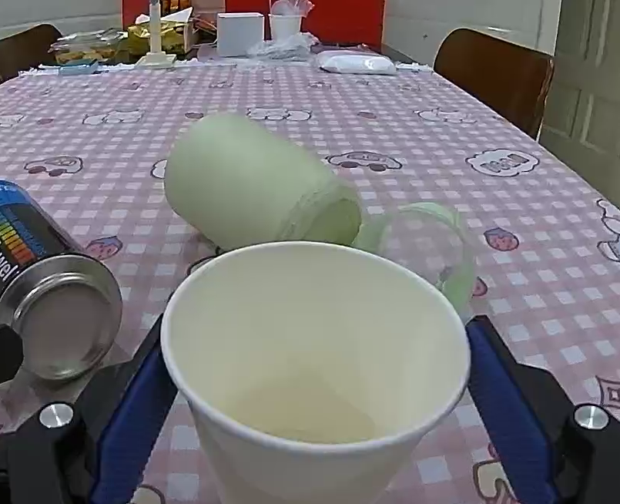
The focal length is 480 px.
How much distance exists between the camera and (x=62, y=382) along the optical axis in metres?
0.194

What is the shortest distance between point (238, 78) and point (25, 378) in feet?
2.053

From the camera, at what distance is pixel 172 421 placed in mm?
187

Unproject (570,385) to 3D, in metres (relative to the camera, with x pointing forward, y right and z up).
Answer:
(0.204, 0.127, -0.069)

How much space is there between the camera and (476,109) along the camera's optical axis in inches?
24.55

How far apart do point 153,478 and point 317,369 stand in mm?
82

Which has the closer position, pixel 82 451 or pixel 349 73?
pixel 82 451

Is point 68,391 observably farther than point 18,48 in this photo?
No

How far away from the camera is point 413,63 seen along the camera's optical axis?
86.1 cm

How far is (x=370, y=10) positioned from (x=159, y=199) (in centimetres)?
95.6

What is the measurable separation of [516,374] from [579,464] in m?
0.025

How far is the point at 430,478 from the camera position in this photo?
168mm

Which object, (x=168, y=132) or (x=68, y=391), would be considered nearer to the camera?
(x=68, y=391)

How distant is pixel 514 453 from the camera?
0.081 metres

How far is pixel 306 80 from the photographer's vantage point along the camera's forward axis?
71.9 centimetres

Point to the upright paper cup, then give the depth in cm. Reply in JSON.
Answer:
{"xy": [315, 391], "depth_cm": 14.6}

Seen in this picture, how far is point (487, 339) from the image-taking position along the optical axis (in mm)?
102

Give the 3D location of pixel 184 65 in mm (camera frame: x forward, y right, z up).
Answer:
(797, -231, 333)
